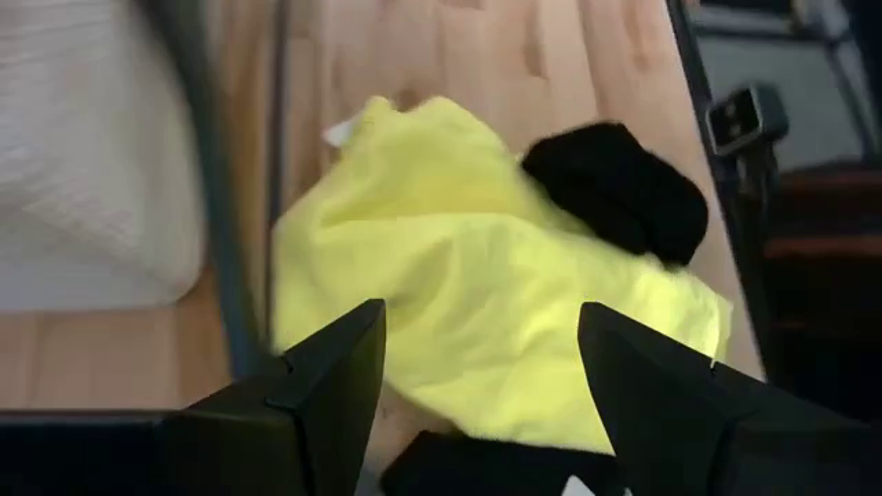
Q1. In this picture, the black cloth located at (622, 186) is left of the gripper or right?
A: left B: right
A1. B

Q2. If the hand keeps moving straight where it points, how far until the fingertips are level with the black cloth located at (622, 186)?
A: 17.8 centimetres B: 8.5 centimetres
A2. A

